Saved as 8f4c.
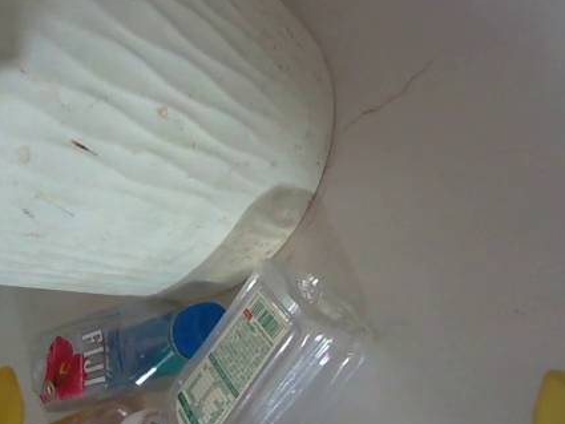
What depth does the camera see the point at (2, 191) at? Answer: 17.8 centimeters
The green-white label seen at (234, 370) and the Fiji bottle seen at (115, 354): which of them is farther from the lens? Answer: The Fiji bottle
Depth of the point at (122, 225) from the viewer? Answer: 22.2 centimeters
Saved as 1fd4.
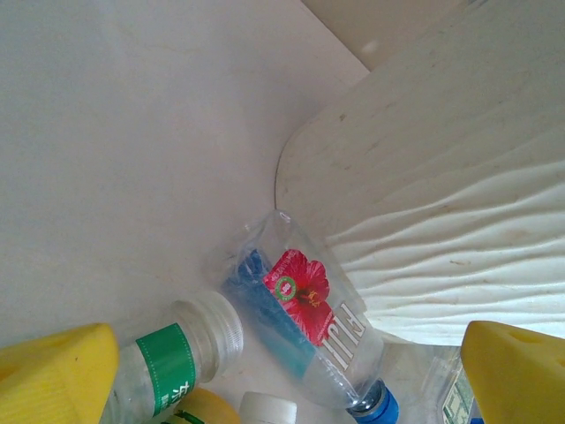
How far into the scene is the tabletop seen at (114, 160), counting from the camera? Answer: 19.6 centimeters
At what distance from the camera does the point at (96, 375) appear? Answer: 8.6 centimeters
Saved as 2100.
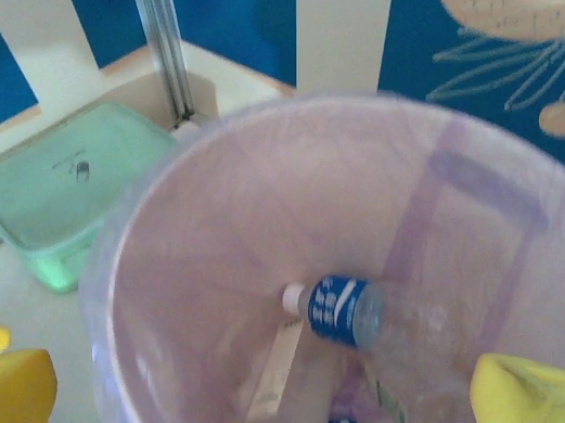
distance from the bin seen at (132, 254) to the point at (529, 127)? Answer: 39.4 centimeters
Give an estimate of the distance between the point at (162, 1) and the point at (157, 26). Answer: 4.1 centimeters
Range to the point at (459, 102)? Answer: 45.9 centimeters
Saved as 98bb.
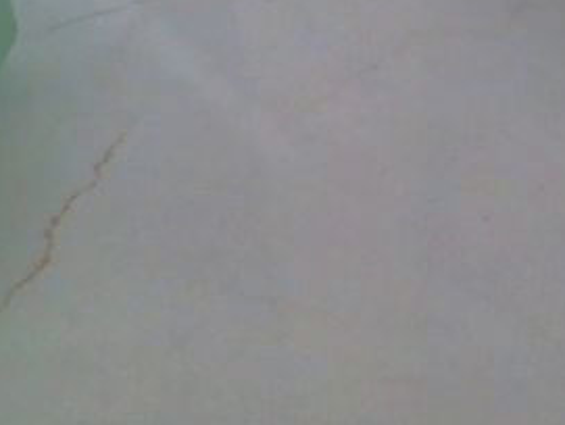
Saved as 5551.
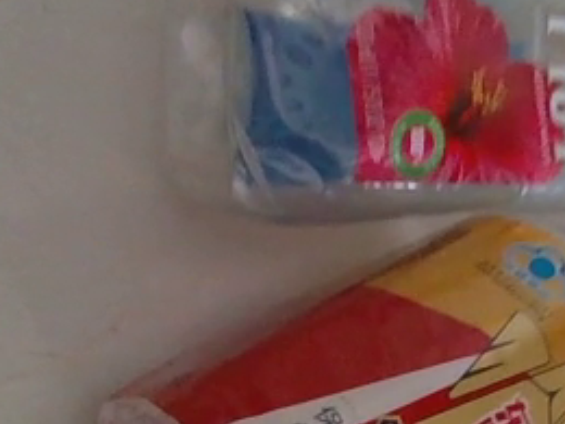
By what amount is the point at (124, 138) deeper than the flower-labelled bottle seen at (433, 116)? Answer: 2.5 centimeters
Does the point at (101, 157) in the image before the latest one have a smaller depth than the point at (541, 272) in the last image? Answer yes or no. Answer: No
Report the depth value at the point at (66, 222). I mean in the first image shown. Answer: 20.5 centimeters
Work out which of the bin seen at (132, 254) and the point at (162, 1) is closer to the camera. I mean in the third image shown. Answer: The bin seen at (132, 254)
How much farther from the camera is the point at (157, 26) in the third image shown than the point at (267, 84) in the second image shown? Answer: 38.2 centimeters
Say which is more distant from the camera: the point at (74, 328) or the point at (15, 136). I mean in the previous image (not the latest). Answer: The point at (15, 136)
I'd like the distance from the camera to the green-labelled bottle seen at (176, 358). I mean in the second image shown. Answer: 14.1 centimeters
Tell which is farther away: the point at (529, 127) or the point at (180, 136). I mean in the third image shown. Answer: The point at (180, 136)
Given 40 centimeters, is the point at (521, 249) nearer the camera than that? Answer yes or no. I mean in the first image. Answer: Yes
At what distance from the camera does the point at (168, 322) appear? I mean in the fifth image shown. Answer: 18.3 centimeters
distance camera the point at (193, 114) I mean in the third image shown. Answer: 82.3 centimeters
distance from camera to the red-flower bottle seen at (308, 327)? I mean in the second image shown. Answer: 19.0 centimeters
